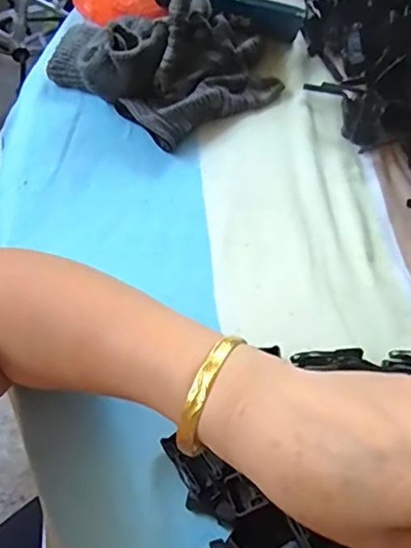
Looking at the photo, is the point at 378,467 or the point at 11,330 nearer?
the point at 378,467

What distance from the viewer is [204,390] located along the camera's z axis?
0.235m

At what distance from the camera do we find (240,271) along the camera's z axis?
400 millimetres

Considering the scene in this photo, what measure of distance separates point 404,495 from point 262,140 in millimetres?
329

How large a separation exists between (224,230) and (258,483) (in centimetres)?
22.7

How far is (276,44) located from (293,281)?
26.4 centimetres

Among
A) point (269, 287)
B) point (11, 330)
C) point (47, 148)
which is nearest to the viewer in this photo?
point (11, 330)

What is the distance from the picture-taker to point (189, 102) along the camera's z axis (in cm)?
45.2

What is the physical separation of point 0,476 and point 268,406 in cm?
107.1

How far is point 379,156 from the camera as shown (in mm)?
462

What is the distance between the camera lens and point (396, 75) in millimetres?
476

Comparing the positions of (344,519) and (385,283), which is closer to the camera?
(344,519)

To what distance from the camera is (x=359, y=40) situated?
18.84 inches

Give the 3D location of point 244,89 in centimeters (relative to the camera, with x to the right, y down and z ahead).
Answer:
(3.3, -16.0, 48.3)

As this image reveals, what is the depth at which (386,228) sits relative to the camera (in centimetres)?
42.4

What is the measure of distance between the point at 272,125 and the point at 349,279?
0.520 ft

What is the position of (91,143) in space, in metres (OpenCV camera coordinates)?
(-0.096, -0.109, 0.465)

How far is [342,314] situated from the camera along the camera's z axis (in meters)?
0.385

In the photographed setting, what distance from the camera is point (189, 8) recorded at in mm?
443

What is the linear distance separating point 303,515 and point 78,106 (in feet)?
1.287

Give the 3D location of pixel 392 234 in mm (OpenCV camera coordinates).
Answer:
(140, -30, 421)

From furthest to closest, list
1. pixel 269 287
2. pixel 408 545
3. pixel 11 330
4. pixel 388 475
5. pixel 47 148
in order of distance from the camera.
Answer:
pixel 47 148, pixel 269 287, pixel 11 330, pixel 408 545, pixel 388 475

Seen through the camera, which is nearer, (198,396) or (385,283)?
(198,396)
